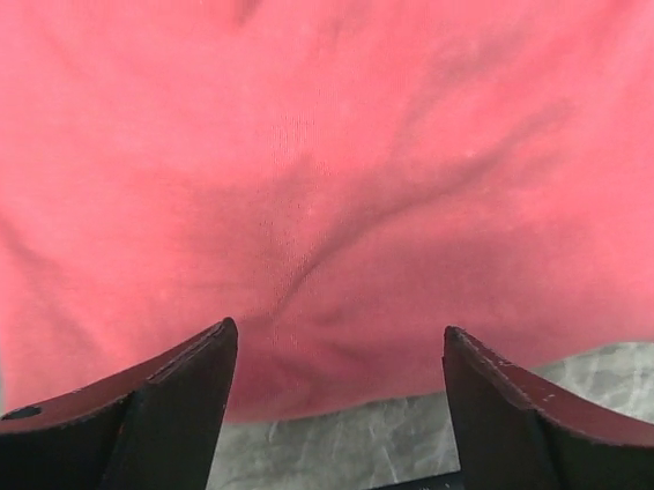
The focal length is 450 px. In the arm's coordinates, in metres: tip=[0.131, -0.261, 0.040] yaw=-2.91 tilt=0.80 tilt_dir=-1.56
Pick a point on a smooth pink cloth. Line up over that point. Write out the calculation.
Smooth pink cloth: pixel (352, 178)
Where the gripper would land: (326, 319)
Offset right in the image ≈ 0.007 m
Offset up in the image ≈ 0.052 m
Image right, in the arm's axes = (cos(yaw), sin(yaw)) = (cos(-2.91), sin(-2.91)) = (-0.973, -0.230)
Image up, in the arm's axes = (-sin(yaw), cos(yaw)) = (0.230, -0.973)
Move = offset right × image right + offset up × image up = 0.007 × (-0.973, -0.230) + 0.052 × (0.230, -0.973) = (0.005, -0.052) m
Goal = tip + move = (0.131, -0.261) + (0.005, -0.052) = (0.136, -0.313) m
Distance to move = √(0.005² + (-0.052)²) = 0.052 m
Already lined up (within 0.02 m)? 0.052 ≥ 0.02, so no
